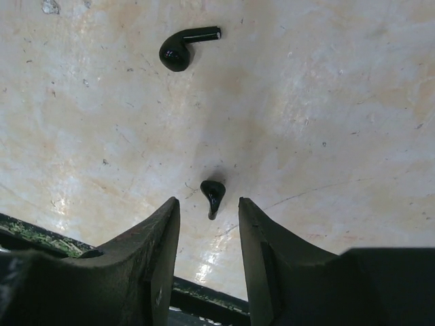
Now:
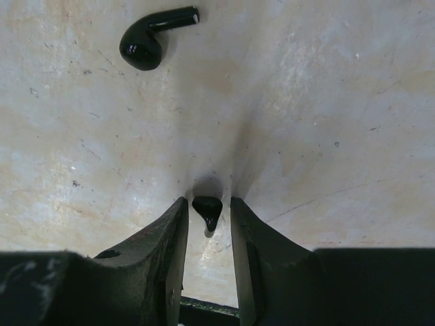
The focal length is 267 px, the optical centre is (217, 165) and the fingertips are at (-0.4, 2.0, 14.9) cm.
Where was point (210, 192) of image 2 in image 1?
[216, 178]
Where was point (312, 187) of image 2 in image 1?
[303, 181]
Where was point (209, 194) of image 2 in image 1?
[215, 180]
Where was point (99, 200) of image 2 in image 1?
[122, 178]
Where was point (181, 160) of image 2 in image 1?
[195, 148]
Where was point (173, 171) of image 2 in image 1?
[187, 157]
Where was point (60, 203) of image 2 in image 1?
[88, 179]
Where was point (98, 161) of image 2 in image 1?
[126, 143]
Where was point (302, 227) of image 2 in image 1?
[293, 217]
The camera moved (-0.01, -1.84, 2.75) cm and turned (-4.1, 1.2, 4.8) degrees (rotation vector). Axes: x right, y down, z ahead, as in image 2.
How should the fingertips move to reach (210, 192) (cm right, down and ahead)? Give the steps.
Same point in image 1: (216, 178)
Lens distortion: small
Corrected for the turn = (216, 178) rotated by (4.1, -1.2, -4.8) degrees = (211, 159)
Shift in y = 159 - 192 = -33 px
Pixels from centre = 159 - 165 = -6 px
Depth = (focal length × move down - pixels from centre × move ahead) / shift = (267 × (-1.84) - (-6) × 2.75) / (-33) = (-491.28 - (-16.5)) / (-33) = -474.78 / (-33) = 14.4 cm
Right of the camera = (x - centre x) × depth / focal length = (210 - 217) × 14.4 / 267 = -0.4 cm
Down from the camera = (y - centre y) × depth / focal length = (192 - 165) × 14.4 / 267 = 1.5 cm
From the fingertips = (right, down, depth) - fingertips = (-0.4, 1.5, 14.4) - (-0.4, 2.0, 14.9) = (0.0, -0.5, -0.5) cm
Between the fingers? yes
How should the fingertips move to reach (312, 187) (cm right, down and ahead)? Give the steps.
Same point in image 1: (303, 181)
Lens distortion: small
Corrected for the turn = (303, 181) rotated by (4.1, -1.2, -4.8) degrees = (297, 155)
Shift in y = 155 - 187 = -32 px
Pixels from centre = 155 - 165 = -10 px
Depth = (focal length × move down - pixels from centre × move ahead) / shift = (267 × (-1.84) - (-10) × 2.75) / (-32) = (-491.28 - (-27.5)) / (-32) = -463.78 / (-32) = 14.5 cm
Right of the camera = (x - centre x) × depth / focal length = (312 - 217) × 14.5 / 267 = 5.2 cm
Down from the camera = (y - centre y) × depth / focal length = (187 - 165) × 14.5 / 267 = 1.2 cm
From the fingertips = (right, down, depth) - fingertips = (5.2, 1.2, 14.5) - (-0.4, 2.0, 14.9) = (5.6, -0.8, -0.4) cm
Between the fingers? no
